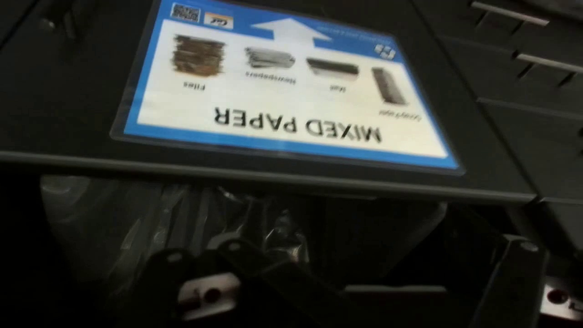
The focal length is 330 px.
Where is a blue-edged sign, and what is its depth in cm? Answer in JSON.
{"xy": [266, 80], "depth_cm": 30.3}
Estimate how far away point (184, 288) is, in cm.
9.5
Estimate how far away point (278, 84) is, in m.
0.305
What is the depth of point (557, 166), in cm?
35.1
